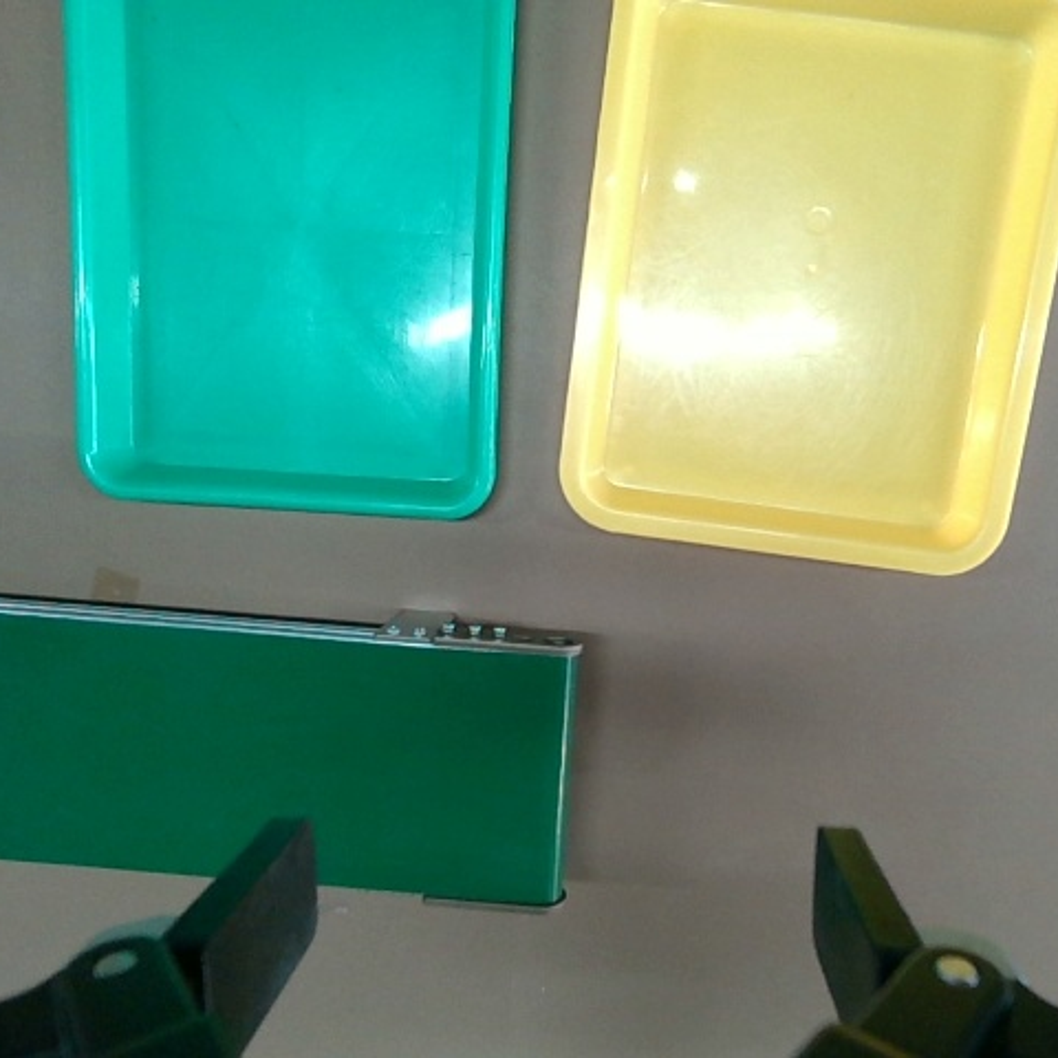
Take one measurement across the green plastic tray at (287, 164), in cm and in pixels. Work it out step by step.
Real span ~ 25.0 cm
Opposite edges: (76, 258), (501, 258)
Span in the image = 501 - 76 = 425 px
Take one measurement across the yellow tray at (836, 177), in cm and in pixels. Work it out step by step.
Real span ~ 26.4 cm
Opposite edges: (589, 236), (1053, 292)
Span in the image = sqrt((1053 - 589)**2 + (292 - 236)**2) = 467 px
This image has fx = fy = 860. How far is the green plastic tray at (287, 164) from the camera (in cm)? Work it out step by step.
Depth = focal length * real span / span in the image = 860 * 25.0 / 425 = 50.6 cm
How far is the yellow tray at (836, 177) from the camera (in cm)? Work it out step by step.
Depth = focal length * real span / span in the image = 860 * 26.4 / 467 = 48.6 cm
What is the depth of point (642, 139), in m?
0.495
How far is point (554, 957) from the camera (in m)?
0.574
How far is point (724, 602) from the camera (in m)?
0.536
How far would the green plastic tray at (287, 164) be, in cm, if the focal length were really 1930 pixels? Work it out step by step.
Depth = focal length * real span / span in the image = 1930 * 25.0 / 425 = 113.5 cm
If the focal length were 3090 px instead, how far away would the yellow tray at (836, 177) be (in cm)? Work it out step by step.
Depth = focal length * real span / span in the image = 3090 * 26.4 / 467 = 174.7 cm
